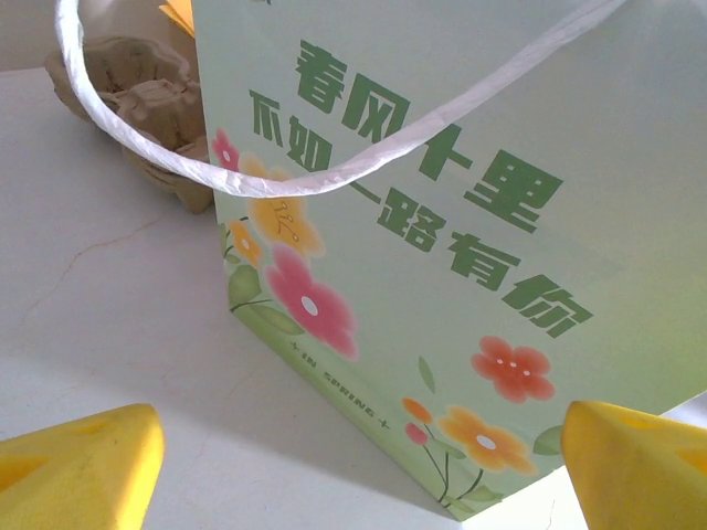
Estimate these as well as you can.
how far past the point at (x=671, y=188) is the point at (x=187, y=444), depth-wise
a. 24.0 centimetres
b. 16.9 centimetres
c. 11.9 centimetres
b
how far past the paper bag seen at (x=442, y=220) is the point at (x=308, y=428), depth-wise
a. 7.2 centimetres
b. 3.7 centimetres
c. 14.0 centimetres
c
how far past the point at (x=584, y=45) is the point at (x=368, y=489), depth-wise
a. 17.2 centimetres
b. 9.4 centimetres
a
